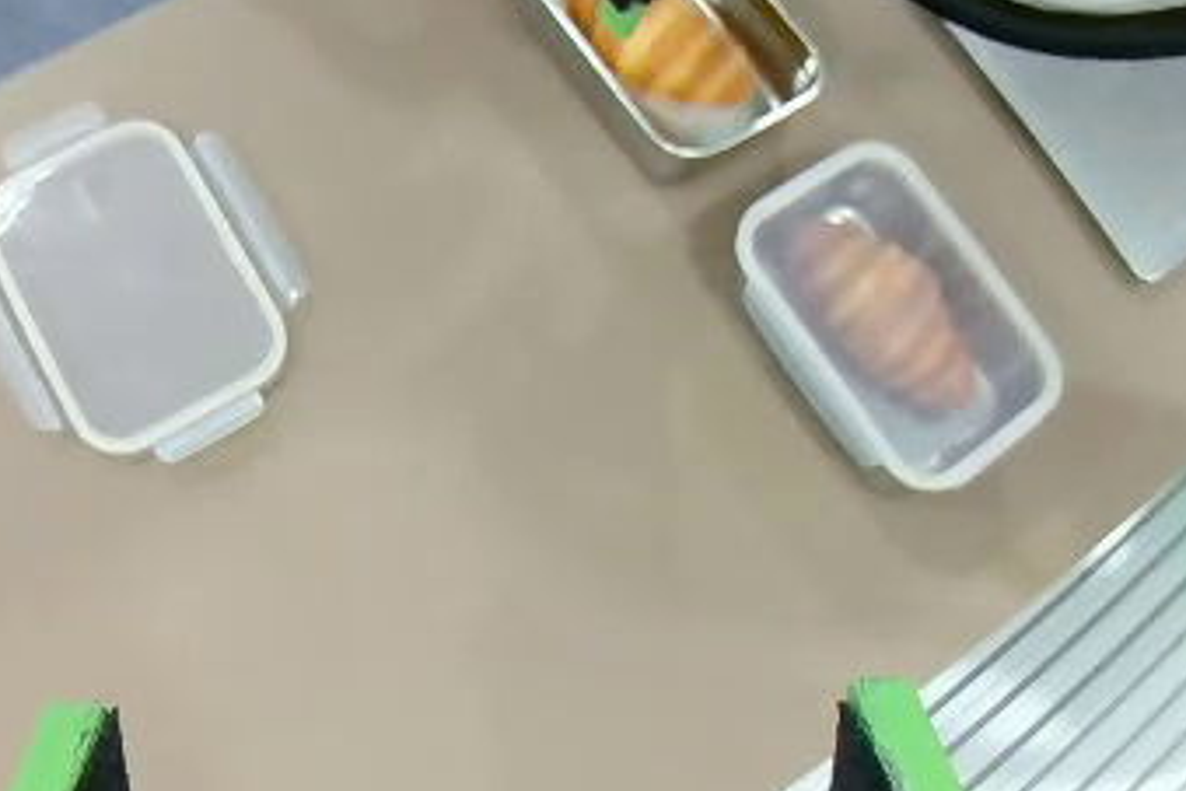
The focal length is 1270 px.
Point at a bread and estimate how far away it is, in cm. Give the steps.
Pixel: (869, 292)
Opposite edges: (803, 228), (974, 399)
Span in the image = sqrt((974 - 803)^2 + (399 - 228)^2) = 242 px
Actual span ≈ 14.3 cm
Distance = focal length * actual span / span in the image = 1270 * 14.3 / 242 = 75.0 cm
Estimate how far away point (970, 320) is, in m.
0.71
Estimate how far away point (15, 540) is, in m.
0.65
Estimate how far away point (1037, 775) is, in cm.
80.0
